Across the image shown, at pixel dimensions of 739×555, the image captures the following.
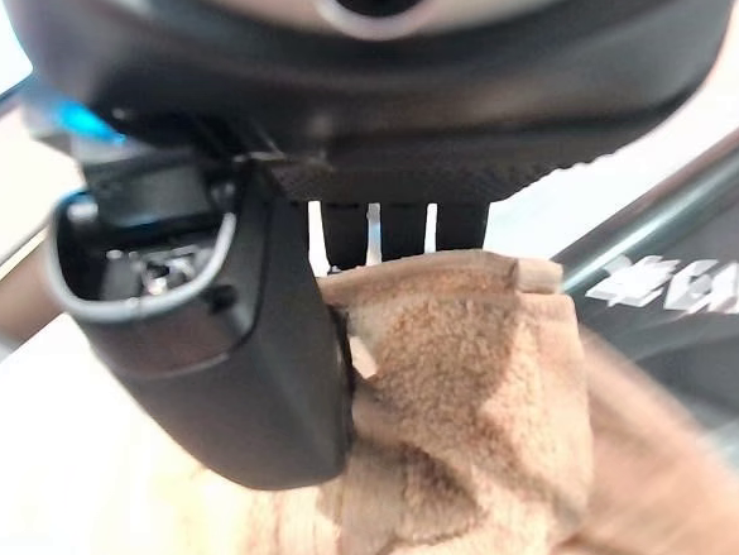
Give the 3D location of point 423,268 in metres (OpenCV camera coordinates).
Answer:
(0.015, -0.002, 0.107)

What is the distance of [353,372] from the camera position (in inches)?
4.10

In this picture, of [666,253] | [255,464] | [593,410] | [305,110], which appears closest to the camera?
[305,110]

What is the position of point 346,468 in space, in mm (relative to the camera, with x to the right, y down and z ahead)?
(-6, 49, 95)

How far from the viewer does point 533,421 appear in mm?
101

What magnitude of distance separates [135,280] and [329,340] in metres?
0.04

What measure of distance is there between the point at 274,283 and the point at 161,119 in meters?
0.03

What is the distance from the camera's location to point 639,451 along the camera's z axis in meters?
0.11

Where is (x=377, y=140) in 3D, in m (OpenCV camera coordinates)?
(0.001, -0.020, 0.058)

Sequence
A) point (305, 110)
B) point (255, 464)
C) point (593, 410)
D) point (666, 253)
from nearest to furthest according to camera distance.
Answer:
point (305, 110) → point (255, 464) → point (593, 410) → point (666, 253)

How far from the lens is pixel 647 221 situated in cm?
22.1

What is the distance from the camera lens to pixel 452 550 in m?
0.10

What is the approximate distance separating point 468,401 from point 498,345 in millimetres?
17

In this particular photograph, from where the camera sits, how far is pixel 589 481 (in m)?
0.10

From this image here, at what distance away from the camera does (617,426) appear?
0.374ft

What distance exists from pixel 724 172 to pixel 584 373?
0.648 feet

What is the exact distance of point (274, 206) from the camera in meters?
0.07

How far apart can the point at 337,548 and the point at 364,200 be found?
93 millimetres

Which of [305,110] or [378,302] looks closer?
[305,110]

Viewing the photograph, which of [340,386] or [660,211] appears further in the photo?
[660,211]

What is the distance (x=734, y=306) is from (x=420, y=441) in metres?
0.16

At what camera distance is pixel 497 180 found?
0.248 ft

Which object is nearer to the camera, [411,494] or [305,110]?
[305,110]
